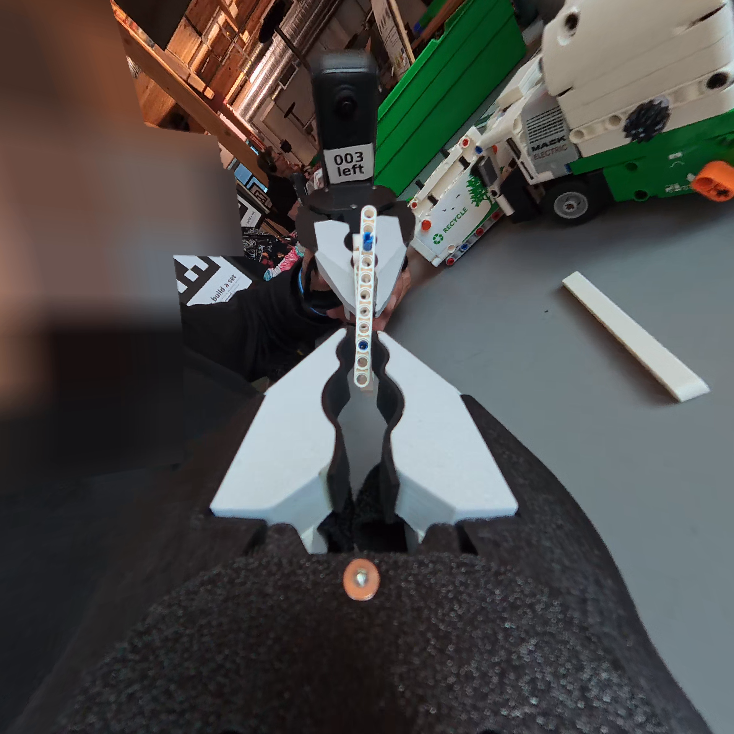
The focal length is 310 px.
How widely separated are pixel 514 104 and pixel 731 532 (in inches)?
8.41

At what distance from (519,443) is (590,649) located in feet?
0.137

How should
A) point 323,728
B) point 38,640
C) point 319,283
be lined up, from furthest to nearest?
point 319,283 > point 38,640 > point 323,728

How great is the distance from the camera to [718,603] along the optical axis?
0.267ft

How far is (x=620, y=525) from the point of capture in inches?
4.08

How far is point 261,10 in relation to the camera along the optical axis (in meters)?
4.633

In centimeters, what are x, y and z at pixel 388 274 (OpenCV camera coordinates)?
(1.3, -5.7, 19.0)

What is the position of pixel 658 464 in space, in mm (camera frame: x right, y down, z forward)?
(99, 33, 105)

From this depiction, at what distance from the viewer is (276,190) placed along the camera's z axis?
121.09 inches

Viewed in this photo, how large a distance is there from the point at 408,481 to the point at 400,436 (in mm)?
14

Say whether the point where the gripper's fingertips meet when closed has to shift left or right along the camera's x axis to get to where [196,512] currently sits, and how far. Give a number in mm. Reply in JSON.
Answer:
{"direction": "left", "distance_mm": 34}

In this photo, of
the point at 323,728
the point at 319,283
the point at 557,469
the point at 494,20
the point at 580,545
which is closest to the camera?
the point at 323,728

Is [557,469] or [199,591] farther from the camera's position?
[557,469]

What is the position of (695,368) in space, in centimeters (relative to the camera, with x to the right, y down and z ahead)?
(11.9, 0.1, 11.2)

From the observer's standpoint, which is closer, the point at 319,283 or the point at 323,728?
the point at 323,728

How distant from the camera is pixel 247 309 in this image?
1.560 ft

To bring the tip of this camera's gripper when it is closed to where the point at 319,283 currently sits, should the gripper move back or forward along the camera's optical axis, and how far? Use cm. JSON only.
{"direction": "forward", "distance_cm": 11.4}

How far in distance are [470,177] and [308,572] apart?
0.886 ft

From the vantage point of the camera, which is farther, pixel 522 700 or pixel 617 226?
pixel 617 226

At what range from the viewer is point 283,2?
326.9cm

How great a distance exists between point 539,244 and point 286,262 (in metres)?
0.984

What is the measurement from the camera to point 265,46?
4.879 m

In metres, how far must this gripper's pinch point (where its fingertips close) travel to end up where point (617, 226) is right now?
0.155

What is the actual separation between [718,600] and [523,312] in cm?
14.1

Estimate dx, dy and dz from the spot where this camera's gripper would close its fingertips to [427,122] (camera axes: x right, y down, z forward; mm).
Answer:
(95, -366, 328)

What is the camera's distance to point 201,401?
1.116 feet

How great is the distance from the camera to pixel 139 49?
2741mm
